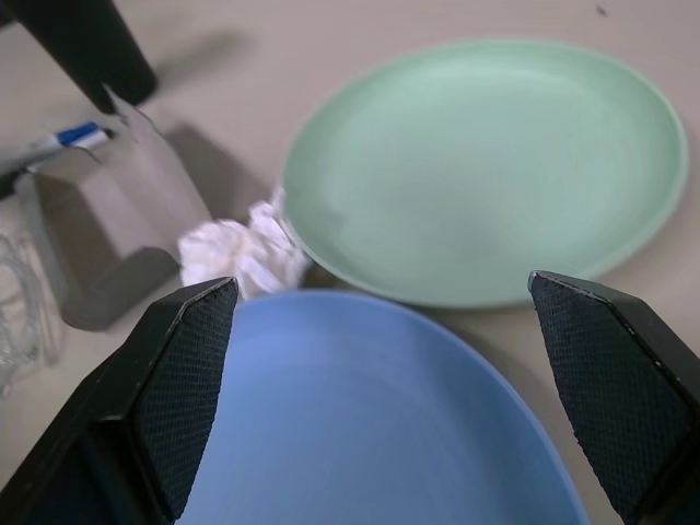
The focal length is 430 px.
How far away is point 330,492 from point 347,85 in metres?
0.24

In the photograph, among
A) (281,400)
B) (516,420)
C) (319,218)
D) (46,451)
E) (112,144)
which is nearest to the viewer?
(46,451)

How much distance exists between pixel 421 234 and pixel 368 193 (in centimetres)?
4.7

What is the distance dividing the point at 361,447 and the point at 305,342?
0.170 ft

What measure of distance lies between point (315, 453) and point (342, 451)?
0.01 meters

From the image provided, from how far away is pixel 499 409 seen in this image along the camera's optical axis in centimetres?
14.7

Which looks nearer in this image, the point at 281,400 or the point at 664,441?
the point at 664,441

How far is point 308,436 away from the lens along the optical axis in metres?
0.18

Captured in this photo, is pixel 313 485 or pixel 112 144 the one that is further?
pixel 112 144

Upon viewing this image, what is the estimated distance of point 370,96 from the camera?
29.0cm

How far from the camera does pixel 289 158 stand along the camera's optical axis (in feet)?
0.82

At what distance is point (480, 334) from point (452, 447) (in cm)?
4.9

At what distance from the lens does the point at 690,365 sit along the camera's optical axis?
6.1cm

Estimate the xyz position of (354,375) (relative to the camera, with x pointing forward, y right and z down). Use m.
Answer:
(0.183, 0.005, 0.048)

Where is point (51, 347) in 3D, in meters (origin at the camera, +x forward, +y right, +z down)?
(0.245, -0.167, 0.049)

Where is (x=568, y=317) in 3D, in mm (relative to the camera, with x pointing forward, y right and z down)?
(86, 45, 11)

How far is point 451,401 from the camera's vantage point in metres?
0.16

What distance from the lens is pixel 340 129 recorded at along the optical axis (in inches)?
11.08

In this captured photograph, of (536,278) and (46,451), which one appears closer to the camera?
(46,451)

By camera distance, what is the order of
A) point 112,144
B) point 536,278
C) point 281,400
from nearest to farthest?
point 536,278
point 281,400
point 112,144

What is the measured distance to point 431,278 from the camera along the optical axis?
20.1 centimetres

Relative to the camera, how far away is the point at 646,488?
6.3 centimetres

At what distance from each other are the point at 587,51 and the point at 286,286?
21.7 cm
